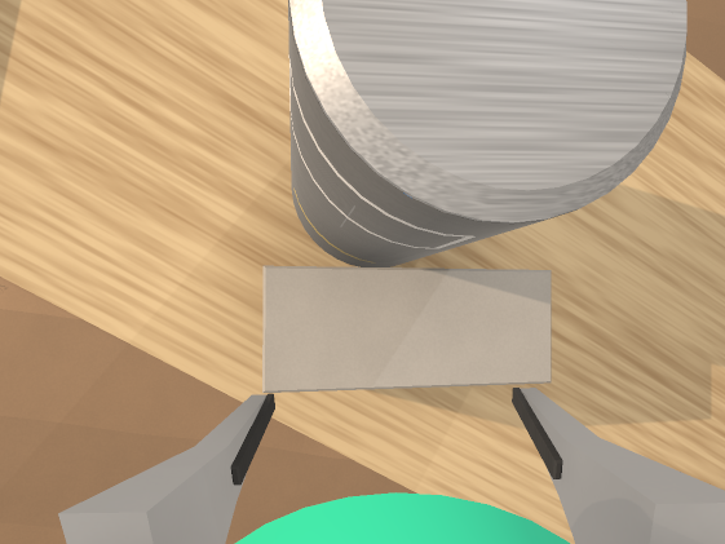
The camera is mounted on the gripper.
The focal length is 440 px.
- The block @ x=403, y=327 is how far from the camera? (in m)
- Approximately 0.134 m.
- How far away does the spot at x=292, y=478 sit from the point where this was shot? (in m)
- Approximately 0.176 m.
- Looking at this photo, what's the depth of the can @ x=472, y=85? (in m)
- Approximately 0.064 m.
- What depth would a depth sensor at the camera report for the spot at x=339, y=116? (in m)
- Approximately 0.064 m.
